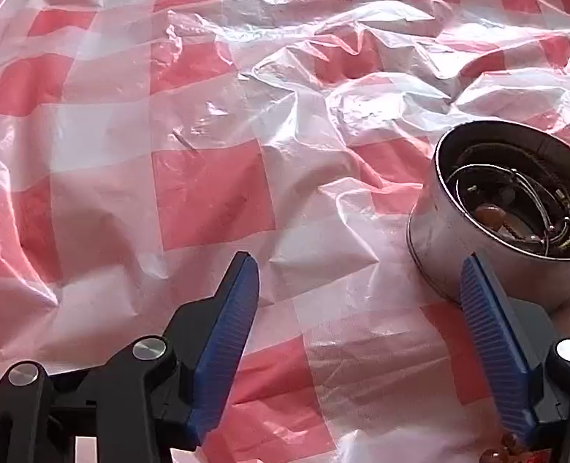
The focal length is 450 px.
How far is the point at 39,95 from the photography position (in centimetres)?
24.3

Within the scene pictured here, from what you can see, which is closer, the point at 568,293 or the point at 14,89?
the point at 568,293

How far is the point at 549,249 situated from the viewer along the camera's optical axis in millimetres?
193

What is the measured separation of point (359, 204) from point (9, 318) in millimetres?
183

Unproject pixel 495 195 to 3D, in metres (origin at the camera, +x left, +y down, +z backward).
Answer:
(-0.115, -0.017, -0.229)

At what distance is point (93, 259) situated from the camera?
19.6cm

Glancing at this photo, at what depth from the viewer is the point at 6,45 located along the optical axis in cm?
28.7

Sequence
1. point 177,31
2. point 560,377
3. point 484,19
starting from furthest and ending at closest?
1. point 484,19
2. point 177,31
3. point 560,377

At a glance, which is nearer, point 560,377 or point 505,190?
point 560,377

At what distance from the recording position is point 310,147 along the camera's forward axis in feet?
0.780

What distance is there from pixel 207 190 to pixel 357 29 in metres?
0.192

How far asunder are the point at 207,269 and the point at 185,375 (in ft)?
0.392

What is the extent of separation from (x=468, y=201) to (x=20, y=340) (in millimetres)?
231

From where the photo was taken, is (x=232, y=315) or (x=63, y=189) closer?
(x=232, y=315)

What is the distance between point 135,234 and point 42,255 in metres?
0.054

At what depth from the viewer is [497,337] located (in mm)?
88

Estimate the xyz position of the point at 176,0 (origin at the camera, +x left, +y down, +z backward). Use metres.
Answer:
(0.096, -0.186, -0.331)

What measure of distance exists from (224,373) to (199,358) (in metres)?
0.012

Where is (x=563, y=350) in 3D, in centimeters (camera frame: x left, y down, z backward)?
(-5.1, 2.5, -7.2)

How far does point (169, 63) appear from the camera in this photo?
271mm

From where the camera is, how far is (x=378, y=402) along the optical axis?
6.79 inches

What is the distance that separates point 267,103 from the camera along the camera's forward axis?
252mm

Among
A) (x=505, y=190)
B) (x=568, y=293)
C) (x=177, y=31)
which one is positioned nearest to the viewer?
(x=568, y=293)
